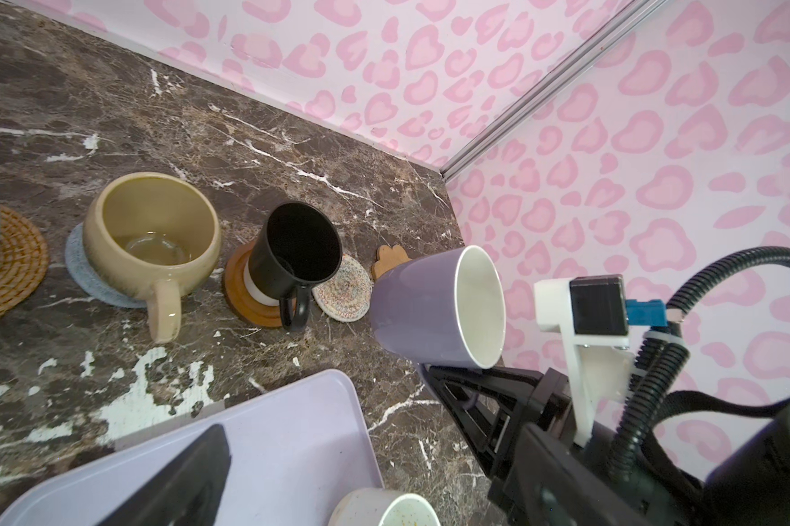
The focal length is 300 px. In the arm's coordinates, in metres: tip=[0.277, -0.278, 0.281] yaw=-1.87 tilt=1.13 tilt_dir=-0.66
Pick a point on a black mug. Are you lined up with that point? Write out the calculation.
Black mug: pixel (295, 257)
Where the gripper would land, going straight down: (187, 460)
Gap right in the image ≈ 0.061 m
Gap up in the image ≈ 0.210 m
Image right, in the arm's axes = (cos(yaw), sin(yaw)) = (cos(-1.87), sin(-1.87)) = (-0.295, -0.956)
Image up, in the arm's axes = (-sin(yaw), cos(yaw)) = (0.956, -0.295)
Move = gap right × image right + gap up × image up = 0.061 × (-0.295, -0.956) + 0.210 × (0.956, -0.295) = (0.183, -0.120) m
Goal = tip + move = (0.277, -0.278) + (0.183, -0.120) = (0.460, -0.398) m
Distance to move = √(0.183² + (-0.120)²) = 0.219 m
Lined up (within 0.02 m)? 0.219 ≥ 0.02, so no
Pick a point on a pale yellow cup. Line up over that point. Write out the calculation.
Pale yellow cup: pixel (151, 223)
Where the gripper would land, going straight down: (187, 460)
Gap right in the image ≈ -0.091 m
Gap up in the image ≈ 0.191 m
Image right, in the arm's axes = (cos(yaw), sin(yaw)) = (cos(-1.87), sin(-1.87)) = (-0.295, -0.956)
Image up, in the arm's axes = (-sin(yaw), cos(yaw)) = (0.956, -0.295)
Move = gap right × image right + gap up × image up = -0.091 × (-0.295, -0.956) + 0.191 × (0.956, -0.295) = (0.209, 0.031) m
Goal = tip + move = (0.277, -0.278) + (0.209, 0.031) = (0.486, -0.247) m
Distance to move = √(0.209² + 0.031²) = 0.211 m
Lined up before the move (within 0.02 m)? 0.211 ≥ 0.02, so no
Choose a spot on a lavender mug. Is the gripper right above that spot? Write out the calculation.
Lavender mug: pixel (436, 306)
Where the gripper would land, going straight down: (187, 460)
Gap right in the image ≈ 0.092 m
Gap up in the image ≈ 0.084 m
Image right, in the arm's axes = (cos(yaw), sin(yaw)) = (cos(-1.87), sin(-1.87)) = (-0.295, -0.956)
Image up, in the arm's axes = (-sin(yaw), cos(yaw)) = (0.956, -0.295)
Move = gap right × image right + gap up × image up = 0.092 × (-0.295, -0.956) + 0.084 × (0.956, -0.295) = (0.053, -0.113) m
Goal = tip + move = (0.277, -0.278) + (0.053, -0.113) = (0.330, -0.391) m
Distance to move = √(0.053² + (-0.113)²) = 0.125 m
Lined up (within 0.02 m)? 0.125 ≥ 0.02, so no
